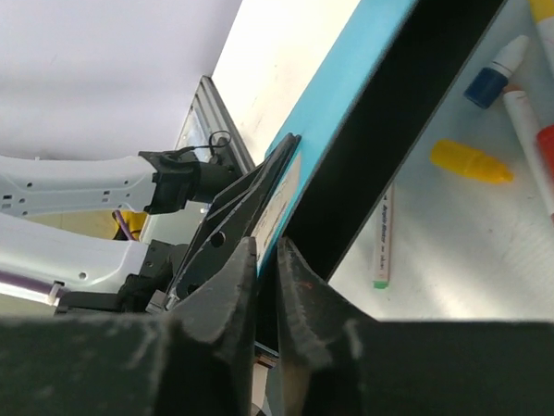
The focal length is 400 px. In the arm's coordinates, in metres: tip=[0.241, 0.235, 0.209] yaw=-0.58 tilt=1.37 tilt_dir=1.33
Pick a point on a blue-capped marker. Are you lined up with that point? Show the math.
Blue-capped marker: at (485, 91)
Going straight down, the gripper lands at: (531, 274)
Offset right in the image ≈ 0.002 m
Offset up in the image ≈ 0.123 m
Image right, in the arm's axes = (cos(yaw), sin(yaw)) = (cos(-0.58), sin(-0.58)) = (0.836, -0.548)
Image up, in the arm's axes = (-sin(yaw), cos(yaw)) = (0.548, 0.836)
Move = offset right × image right + offset up × image up = 0.002 × (0.836, -0.548) + 0.123 × (0.548, 0.836) = (0.069, 0.102) m
Target = tip + move = (0.241, 0.235) + (0.069, 0.102) = (0.310, 0.337) m
Distance to move = √(0.069² + 0.102²) = 0.123 m
Lined up (within 0.02 m)? 0.123 ≥ 0.02, so no
